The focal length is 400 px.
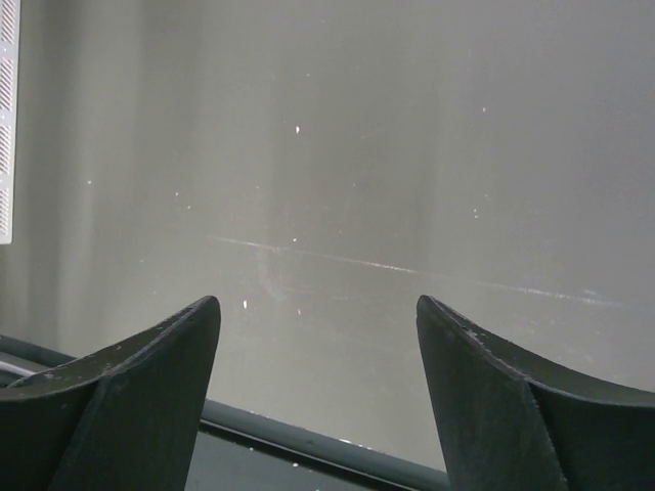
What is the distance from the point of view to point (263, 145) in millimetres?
402

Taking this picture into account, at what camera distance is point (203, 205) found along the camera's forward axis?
43.1cm

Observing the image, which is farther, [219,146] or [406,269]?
[219,146]

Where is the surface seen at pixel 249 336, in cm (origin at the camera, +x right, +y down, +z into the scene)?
(-8.3, 9.2, 42.5)

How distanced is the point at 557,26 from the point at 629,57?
5.8cm

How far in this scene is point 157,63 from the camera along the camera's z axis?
1.431 feet

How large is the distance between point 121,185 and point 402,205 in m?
0.328

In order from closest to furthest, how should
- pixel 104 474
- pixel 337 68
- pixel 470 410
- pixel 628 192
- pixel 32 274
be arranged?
pixel 104 474 → pixel 470 410 → pixel 628 192 → pixel 337 68 → pixel 32 274

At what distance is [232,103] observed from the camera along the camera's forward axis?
40.9 cm

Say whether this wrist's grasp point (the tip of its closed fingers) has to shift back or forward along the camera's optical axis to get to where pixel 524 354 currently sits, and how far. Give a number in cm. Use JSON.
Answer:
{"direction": "back", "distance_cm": 5.8}

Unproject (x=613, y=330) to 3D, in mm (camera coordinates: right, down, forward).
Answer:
(227, 65, 314)

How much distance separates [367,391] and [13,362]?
0.503 metres

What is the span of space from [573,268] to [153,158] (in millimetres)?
431

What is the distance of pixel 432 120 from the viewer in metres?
0.346

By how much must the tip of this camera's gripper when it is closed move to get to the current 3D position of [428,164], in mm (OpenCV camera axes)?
(92, -94, 202)

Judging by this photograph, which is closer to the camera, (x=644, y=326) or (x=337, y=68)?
(x=644, y=326)

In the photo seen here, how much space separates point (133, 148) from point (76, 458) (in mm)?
459

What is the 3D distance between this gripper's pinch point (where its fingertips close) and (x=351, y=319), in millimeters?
243

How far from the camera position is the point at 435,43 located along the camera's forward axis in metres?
0.340

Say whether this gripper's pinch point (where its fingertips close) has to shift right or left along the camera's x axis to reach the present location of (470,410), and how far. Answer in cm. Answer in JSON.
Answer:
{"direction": "right", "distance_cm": 3.8}

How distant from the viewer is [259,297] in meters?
0.417

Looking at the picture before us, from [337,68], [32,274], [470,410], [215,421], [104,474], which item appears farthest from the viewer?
[32,274]

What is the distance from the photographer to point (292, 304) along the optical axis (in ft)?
1.330

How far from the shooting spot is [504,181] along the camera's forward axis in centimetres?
33.1

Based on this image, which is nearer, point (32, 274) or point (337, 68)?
point (337, 68)

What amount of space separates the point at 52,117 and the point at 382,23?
41.8 centimetres

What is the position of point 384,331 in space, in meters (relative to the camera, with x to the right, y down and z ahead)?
(0.053, 0.078, 0.376)
